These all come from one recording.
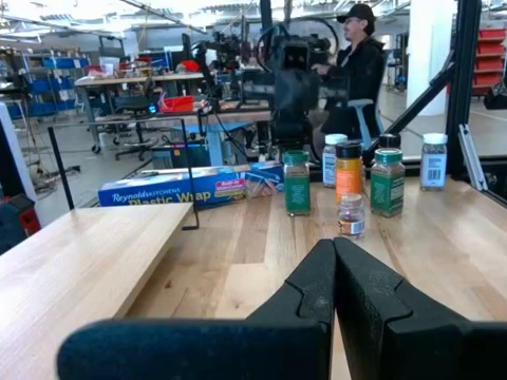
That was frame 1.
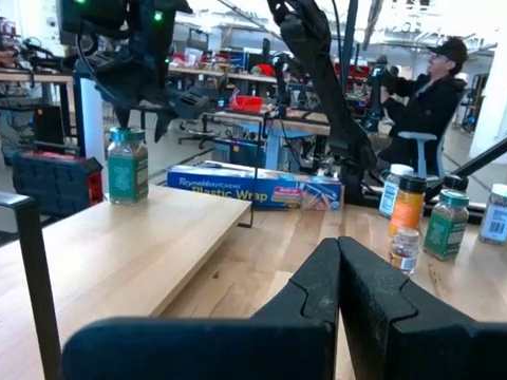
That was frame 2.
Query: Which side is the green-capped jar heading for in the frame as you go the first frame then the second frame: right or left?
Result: Left.
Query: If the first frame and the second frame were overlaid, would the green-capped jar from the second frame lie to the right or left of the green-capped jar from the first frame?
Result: Left.
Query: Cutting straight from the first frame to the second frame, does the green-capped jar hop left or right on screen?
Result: Left.
